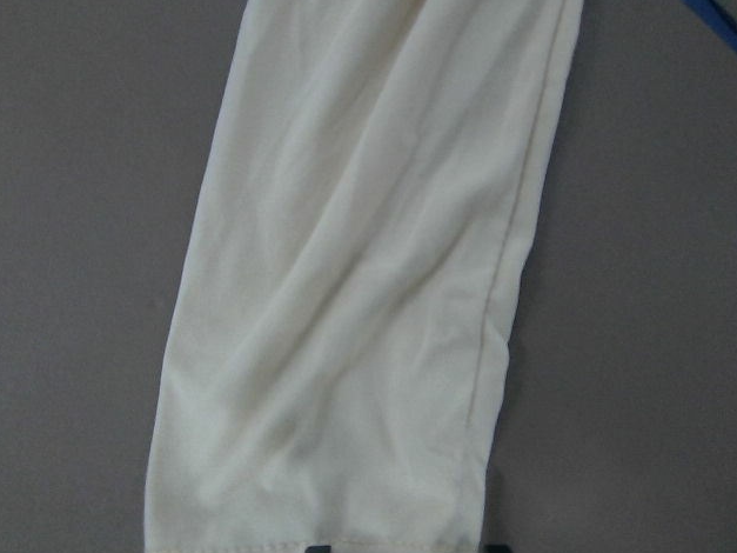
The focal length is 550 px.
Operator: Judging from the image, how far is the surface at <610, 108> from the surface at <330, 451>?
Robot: Approx. 13.7 cm.
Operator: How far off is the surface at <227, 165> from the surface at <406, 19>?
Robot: Approx. 7.2 cm.
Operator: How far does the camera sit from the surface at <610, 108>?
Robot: Approx. 17.3 cm.
